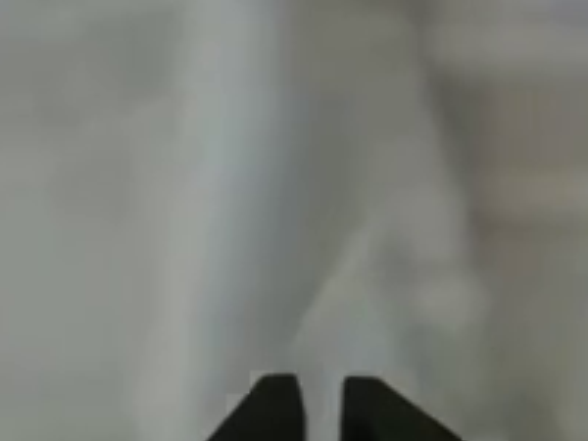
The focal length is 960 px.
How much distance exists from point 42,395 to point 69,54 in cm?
6.8

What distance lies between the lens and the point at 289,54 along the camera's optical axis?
184 millimetres

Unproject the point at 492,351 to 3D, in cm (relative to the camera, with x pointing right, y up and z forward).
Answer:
(3.5, -2.3, 17.2)

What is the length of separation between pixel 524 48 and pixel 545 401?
64 mm

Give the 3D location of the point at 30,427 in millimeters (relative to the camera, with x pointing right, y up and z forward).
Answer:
(-51, -40, 180)

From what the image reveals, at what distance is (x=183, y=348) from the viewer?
0.586 ft

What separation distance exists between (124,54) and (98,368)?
0.062m

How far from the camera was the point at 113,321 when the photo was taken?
18.1 centimetres

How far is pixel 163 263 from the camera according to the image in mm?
182

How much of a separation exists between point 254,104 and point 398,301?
46 millimetres

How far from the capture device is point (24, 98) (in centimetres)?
19.0

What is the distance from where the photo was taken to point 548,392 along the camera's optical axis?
6.67 inches

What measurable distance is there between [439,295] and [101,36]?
0.084m

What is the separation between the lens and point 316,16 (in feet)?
0.606

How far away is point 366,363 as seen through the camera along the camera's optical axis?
0.174m

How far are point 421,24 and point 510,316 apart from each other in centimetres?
5.7

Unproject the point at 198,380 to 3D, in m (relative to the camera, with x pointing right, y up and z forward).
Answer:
(-0.018, -0.030, 0.177)

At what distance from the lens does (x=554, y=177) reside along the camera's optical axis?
0.175m
